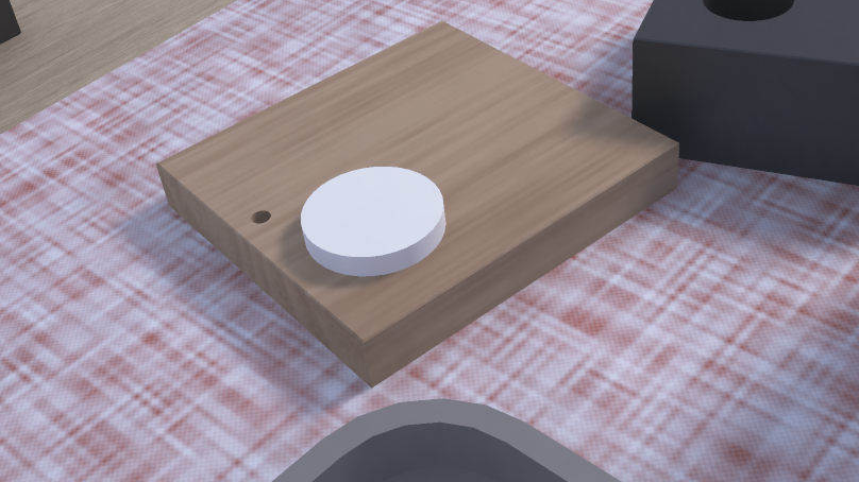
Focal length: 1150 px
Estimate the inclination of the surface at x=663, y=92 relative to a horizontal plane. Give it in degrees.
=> 90
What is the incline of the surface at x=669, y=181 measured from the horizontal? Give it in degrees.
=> 90
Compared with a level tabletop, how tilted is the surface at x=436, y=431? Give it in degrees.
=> 90
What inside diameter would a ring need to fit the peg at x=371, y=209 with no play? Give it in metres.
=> 0.042
